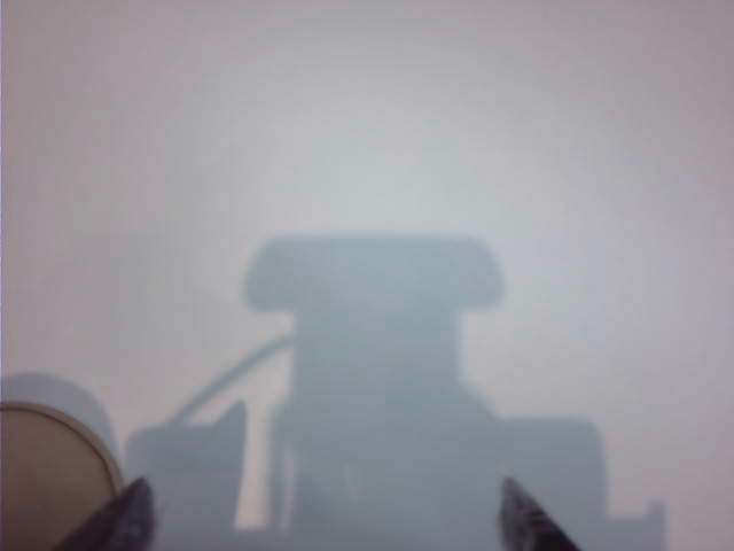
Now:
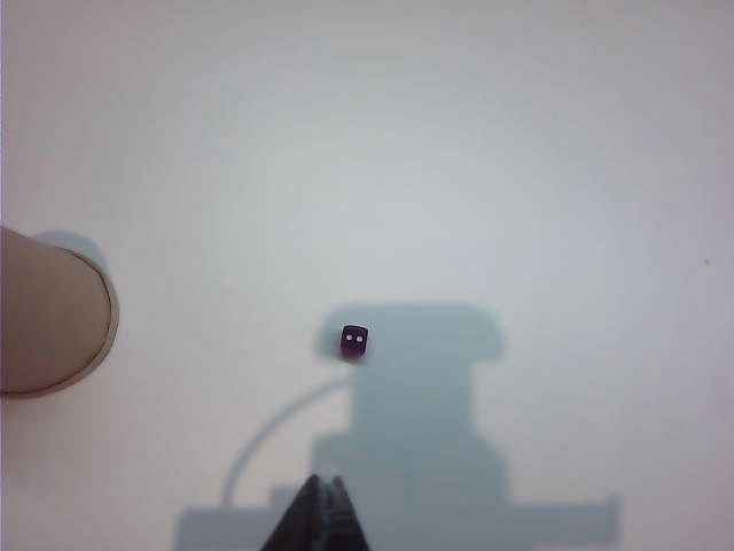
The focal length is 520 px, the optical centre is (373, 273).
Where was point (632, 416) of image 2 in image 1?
out of view
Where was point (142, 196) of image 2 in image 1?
[174, 321]
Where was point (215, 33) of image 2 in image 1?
[293, 55]
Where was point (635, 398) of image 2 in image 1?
out of view
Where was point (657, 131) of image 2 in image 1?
out of view
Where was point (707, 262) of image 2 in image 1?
out of view
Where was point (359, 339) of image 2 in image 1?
out of view
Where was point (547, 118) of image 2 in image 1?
out of view
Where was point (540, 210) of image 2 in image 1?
out of view
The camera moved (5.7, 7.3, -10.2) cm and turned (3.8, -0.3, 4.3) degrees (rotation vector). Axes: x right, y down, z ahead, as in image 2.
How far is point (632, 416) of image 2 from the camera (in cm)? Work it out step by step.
Same point in image 1: out of view, so can't triangulate
Estimated depth ≈ 25.1 cm
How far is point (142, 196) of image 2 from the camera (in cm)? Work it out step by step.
Same point in image 1: (174, 321)
Lens distortion: small
With the camera's turn undone = (174, 321) rotated by (-3.8, 0.3, -4.3) degrees = (181, 371)
Disparity in y = 371 − 196 = 175 px
Pixels from centre = 371 − 273 = 98 px
Depth = (focal length × move down − pixels from centre × move ahead) ÷ disparity = (520 × 7.3 − 98 × (-10.2)) ÷ 175 = (3796 − (-999.6)) ÷ 175 = 4795.6 ÷ 175 = 27.4 cm
